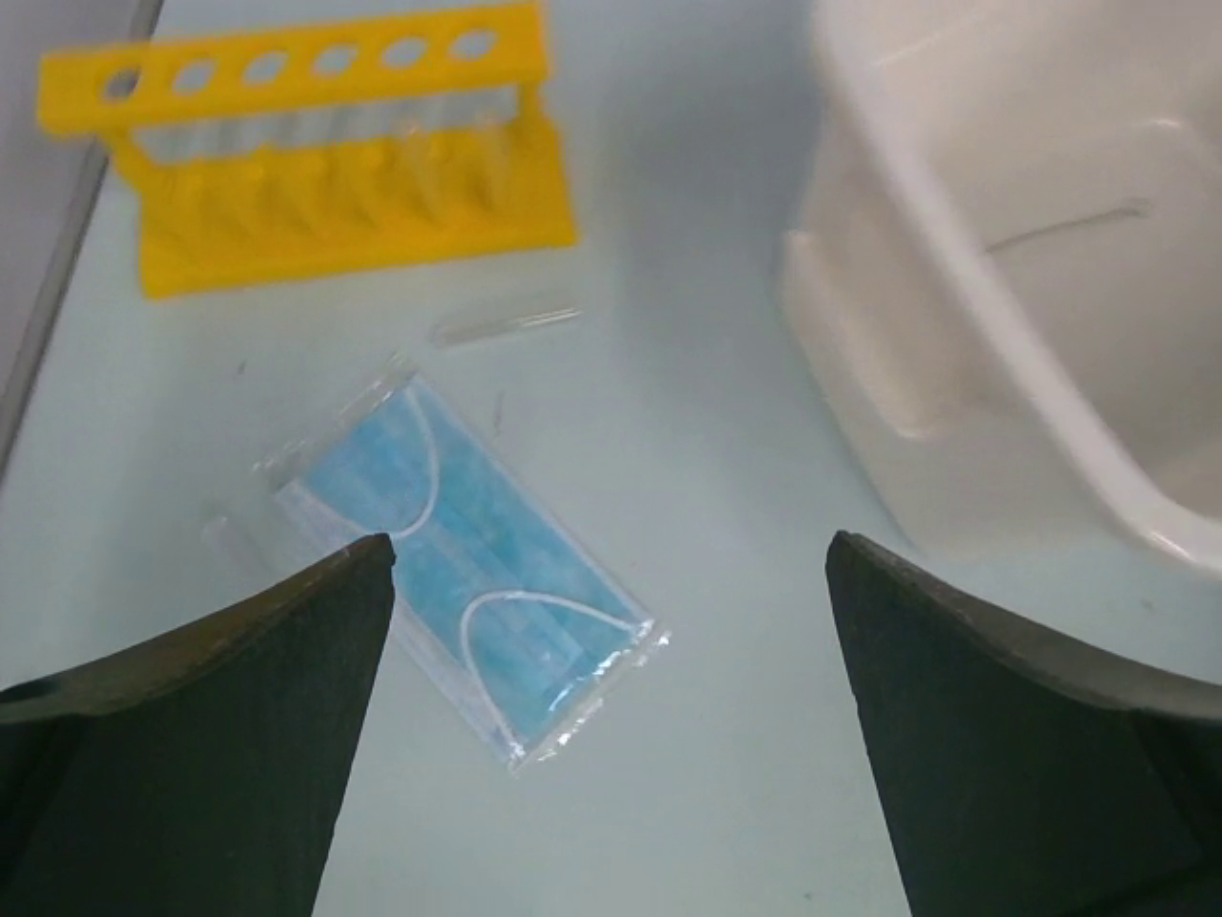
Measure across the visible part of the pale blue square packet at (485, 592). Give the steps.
Physical size: about 18.7 cm
Edge pixels: (335, 435), (592, 704)
Size in the image = sqrt((592 - 335)^2 + (704 - 435)^2) = 372 px
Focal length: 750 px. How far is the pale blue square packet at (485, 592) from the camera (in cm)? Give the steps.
Distance = focal length * physical size / size in the image = 750 * 18.7 / 372 = 37.7 cm
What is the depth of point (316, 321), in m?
0.399
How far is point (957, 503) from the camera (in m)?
0.299
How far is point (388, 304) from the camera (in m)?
0.402
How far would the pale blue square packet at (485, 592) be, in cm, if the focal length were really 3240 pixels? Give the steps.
Distance = focal length * physical size / size in the image = 3240 * 18.7 / 372 = 162.9 cm
